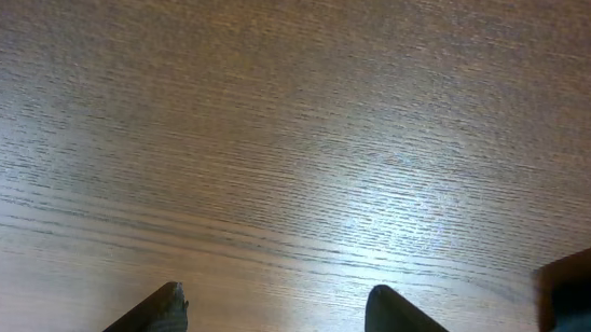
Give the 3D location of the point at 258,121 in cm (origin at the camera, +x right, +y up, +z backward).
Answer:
(-1.8, 2.1, -16.4)

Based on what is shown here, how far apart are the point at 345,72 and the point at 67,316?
0.26 meters

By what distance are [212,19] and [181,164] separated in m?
0.07

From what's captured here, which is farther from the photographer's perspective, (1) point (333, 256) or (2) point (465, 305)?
(2) point (465, 305)

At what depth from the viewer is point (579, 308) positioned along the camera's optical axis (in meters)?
0.21

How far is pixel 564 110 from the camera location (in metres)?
0.16

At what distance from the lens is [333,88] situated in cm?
15.7

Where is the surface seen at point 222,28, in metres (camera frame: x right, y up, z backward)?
(-0.030, 0.056, -0.143)

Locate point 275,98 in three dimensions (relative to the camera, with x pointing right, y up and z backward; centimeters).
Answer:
(-0.9, 3.0, -15.9)

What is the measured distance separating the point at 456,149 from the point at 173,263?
0.17 meters

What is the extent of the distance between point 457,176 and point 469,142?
0.02 meters

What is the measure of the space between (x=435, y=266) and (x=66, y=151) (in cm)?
21.8

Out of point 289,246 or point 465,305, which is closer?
point 289,246

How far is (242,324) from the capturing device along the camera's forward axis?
0.25 metres

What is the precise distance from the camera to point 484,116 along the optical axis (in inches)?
6.45

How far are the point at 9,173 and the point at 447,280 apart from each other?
0.26 m

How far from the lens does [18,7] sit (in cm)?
13.7

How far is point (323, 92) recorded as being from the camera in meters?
0.16

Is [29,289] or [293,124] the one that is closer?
[293,124]

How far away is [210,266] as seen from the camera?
8.51 inches

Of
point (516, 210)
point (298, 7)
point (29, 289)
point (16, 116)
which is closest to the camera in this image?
point (298, 7)

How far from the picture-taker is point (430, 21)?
0.14m

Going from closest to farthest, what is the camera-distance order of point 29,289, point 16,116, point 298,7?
point 298,7, point 16,116, point 29,289
